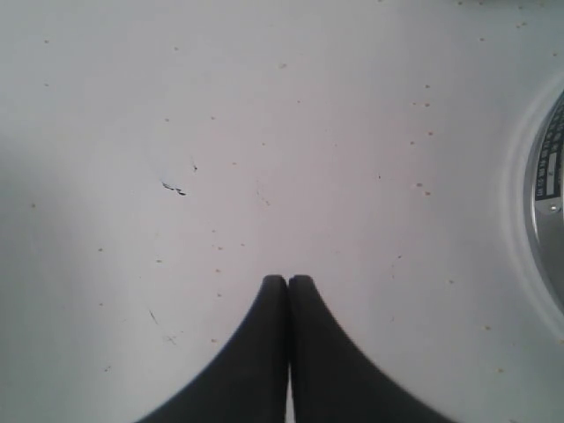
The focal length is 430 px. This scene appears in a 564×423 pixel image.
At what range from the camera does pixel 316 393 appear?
2.59 inches

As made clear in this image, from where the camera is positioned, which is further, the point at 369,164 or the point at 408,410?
the point at 369,164

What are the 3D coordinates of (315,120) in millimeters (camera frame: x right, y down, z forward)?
(20, -41, 248)

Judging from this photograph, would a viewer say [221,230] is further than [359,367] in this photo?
Yes

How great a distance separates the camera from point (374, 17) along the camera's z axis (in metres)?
0.26

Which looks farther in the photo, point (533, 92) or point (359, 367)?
point (533, 92)

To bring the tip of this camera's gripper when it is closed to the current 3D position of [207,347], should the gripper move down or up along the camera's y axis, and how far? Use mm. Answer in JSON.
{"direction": "down", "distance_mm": 51}

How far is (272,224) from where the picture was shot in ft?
0.79

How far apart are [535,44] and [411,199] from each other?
0.12m

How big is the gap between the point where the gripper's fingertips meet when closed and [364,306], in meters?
0.12

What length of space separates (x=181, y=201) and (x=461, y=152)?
158mm

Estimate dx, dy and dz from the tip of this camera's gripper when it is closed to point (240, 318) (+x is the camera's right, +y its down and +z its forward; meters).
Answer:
(-0.023, 0.036, 0.114)

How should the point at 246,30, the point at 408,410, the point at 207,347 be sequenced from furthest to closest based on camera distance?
the point at 246,30 > the point at 207,347 > the point at 408,410

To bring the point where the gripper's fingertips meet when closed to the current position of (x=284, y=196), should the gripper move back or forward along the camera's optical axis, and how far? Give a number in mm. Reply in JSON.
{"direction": "forward", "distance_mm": 122}

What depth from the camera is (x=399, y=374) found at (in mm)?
227

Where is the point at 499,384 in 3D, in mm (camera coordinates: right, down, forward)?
(112, 99, 225)

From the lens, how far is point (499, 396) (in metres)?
0.22

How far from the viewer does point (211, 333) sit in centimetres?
23.2

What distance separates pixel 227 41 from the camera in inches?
10.09

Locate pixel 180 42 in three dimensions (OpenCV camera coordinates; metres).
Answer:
(-0.059, -0.088, 0.257)

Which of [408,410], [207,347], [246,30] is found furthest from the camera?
[246,30]

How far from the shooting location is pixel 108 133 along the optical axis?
0.821ft

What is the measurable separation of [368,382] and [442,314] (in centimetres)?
18.0

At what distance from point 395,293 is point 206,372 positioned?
0.582 ft

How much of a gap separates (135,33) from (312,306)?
0.22 metres

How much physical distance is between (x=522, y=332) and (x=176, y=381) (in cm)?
18.2

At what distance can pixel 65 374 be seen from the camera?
23.1 centimetres
